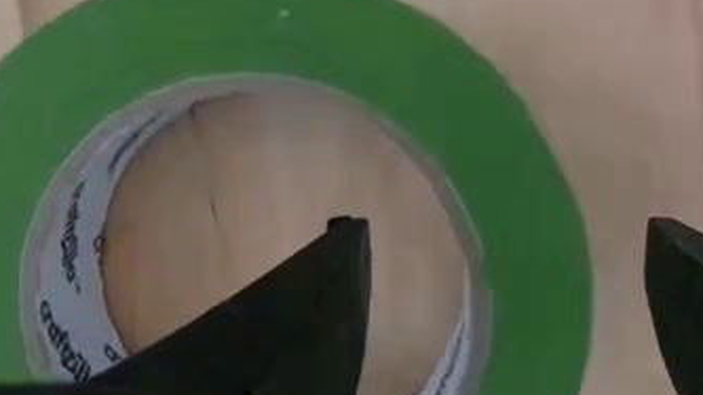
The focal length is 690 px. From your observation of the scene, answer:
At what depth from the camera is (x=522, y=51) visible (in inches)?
5.11

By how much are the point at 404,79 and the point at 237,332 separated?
0.05 m

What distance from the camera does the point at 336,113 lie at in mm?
136

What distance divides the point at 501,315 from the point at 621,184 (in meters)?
0.04

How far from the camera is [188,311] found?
14.6 centimetres

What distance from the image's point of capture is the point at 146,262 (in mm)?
145

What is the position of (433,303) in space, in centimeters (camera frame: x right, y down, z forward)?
(1.7, 2.1, 14.1)

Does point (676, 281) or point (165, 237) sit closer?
point (676, 281)

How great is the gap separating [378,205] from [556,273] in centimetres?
4.1

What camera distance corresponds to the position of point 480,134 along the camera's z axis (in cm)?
10.9

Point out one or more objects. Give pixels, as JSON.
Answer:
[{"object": "ring", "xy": [256, 45]}]

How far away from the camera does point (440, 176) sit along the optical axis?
110 millimetres

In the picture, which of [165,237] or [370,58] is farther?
[165,237]

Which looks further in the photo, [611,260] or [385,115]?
[611,260]

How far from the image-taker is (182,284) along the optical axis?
0.14 meters

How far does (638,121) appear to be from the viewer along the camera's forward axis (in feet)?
0.43

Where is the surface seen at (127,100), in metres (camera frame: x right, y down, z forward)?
(-0.035, -0.016, 0.115)

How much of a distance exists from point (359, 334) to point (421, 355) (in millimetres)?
49
